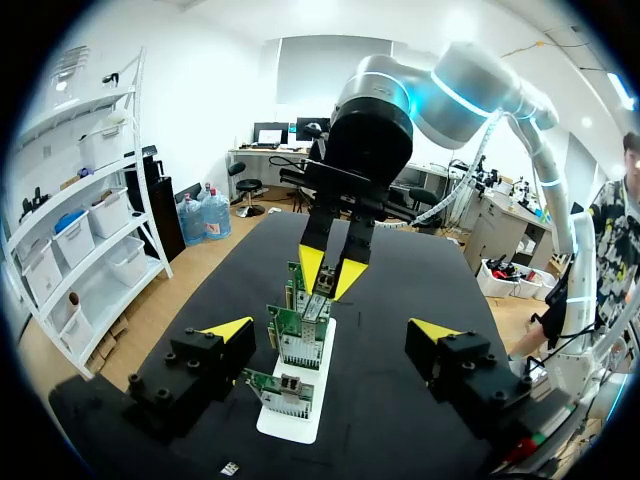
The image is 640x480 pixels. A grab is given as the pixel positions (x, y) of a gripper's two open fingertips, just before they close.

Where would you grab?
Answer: [[293, 290], [341, 321]]

